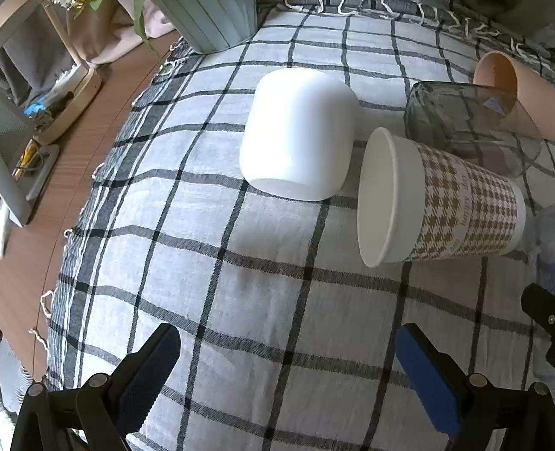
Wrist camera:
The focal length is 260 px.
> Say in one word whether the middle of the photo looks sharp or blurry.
Sharp
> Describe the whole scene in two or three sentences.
A grey-and-white checked cloth with a fringed edge covers a surface, and several cup-like items rest on it, including a plain white rounded one, a patterned cup on its side and a smoky clear tumbler. The dark tips of a gripper reach in from the bottom. A brown wooden surface with some other items shows on the left.
> Please tell me the depth of pixel (336, 73) as seen from the camera.
About 8.8 in.
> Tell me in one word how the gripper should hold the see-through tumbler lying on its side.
Gently
> Determine the additional camera distance of pixel (243, 62) over pixel (343, 161).
It's 4.8 in deeper.
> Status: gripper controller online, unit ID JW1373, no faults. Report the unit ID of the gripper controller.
The gripper controller's unit ID is JW1373.
> Estimate depth: pixel (147, 94).
Depth: 10.9 in.
> Is it the white cup seen at (299, 131) or the houndstooth paper cup seen at (439, 199) that's closer to the camera?
The houndstooth paper cup, I think.
